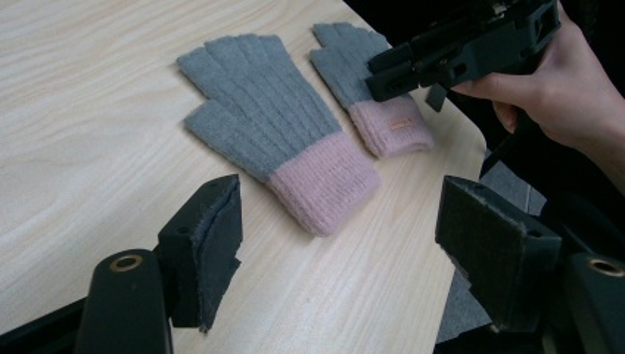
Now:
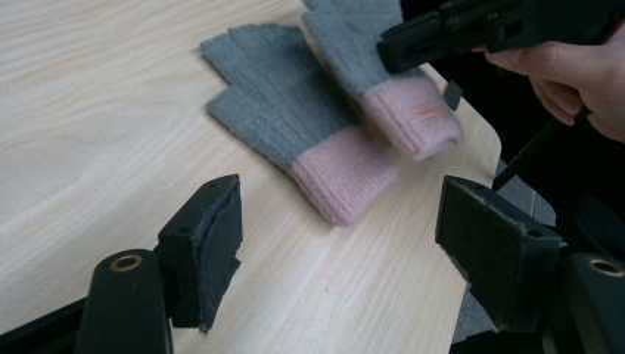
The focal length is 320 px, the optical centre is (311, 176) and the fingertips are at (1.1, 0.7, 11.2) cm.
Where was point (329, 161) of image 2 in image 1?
[308, 172]
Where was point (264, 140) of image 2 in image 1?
[242, 154]
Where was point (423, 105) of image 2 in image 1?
[396, 118]
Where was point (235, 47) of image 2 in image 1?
[212, 61]
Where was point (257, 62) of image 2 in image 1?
[235, 75]
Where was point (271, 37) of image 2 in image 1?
[250, 48]
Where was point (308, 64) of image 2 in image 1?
[288, 73]
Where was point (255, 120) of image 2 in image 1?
[233, 134]
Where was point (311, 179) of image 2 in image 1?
[289, 191]
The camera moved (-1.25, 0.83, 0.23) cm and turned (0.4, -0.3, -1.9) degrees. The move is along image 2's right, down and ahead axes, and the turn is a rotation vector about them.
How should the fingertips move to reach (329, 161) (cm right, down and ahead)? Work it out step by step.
Match in image 1: (308, 172)
Lens distortion: small
Without the rotation = (308, 172) rotated by (-0.4, 0.3, 1.9) degrees = (310, 174)
Shift in x = 310 − 329 = -19 px
Pixels from centre = 310 − 311 = -1 px
Depth = (focal length × move right − pixels from centre × move ahead) ÷ shift = (320 × (-1.25) − (-1) × 0.23) ÷ (-19) = (-400 − (-0.23)) ÷ (-19) = -399.77 ÷ (-19) = 21.0 cm
Right of the camera = (x − centre x) × depth ÷ focal length = (329 − 311) × 21.0 ÷ 320 = 1.2 cm
Down from the camera = (y − centre y) × depth ÷ focal length = (161 − 176) × 21.0 ÷ 320 = -1.0 cm
Offset = (right, down, depth) − fingertips = (1.2, -1.0, 21.0) − (1.1, 0.7, 11.2) = (0.1, -1.7, 9.8) cm
Between the fingers? no
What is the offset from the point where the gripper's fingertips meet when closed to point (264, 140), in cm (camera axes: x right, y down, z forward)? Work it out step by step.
Match in image 1: (242, 154)
Lens distortion: small
Without the rotation = (242, 154) rotated by (-0.4, 0.3, 1.9) degrees = (245, 154)
Shift in x = 245 − 264 = -19 px
Pixels from centre = 245 − 311 = -66 px
Depth = (focal length × move right − pixels from centre × move ahead) ÷ shift = (320 × (-1.25) − (-66) × 0.23) ÷ (-19) = (-400 − (-15.18)) ÷ (-19) = -384.82 ÷ (-19) = 20.3 cm
Right of the camera = (x − centre x) × depth ÷ focal length = (264 − 311) × 20.3 ÷ 320 = -3.0 cm
Down from the camera = (y − centre y) × depth ÷ focal length = (140 − 176) × 20.3 ÷ 320 = -2.3 cm
Offset = (right, down, depth) − fingertips = (-3.0, -2.3, 20.3) − (1.1, 0.7, 11.2) = (-4.1, -3.0, 9.1) cm
Between the fingers? no
